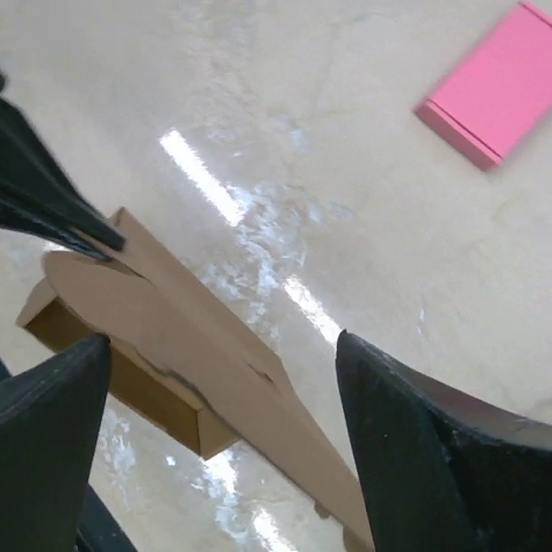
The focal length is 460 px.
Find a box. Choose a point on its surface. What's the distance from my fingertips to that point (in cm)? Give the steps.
Where the fingertips would meet: pixel (222, 341), depth ≈ 14.9 cm
Box: pixel (485, 107), depth ≈ 38.5 cm
Ahead = object depth - fingertip depth = 38.5 - 14.9 = 23.6 cm
Right of the fingertips ≈ 22.1 cm
Down from the fingertips ≈ -17.0 cm
Distance = √(ahead² + right² + down²) = √(23.6² + 22.1² + (-17.0)²) = 36.5 cm
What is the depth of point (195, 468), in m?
0.40
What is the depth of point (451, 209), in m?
0.40
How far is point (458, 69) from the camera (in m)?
0.39
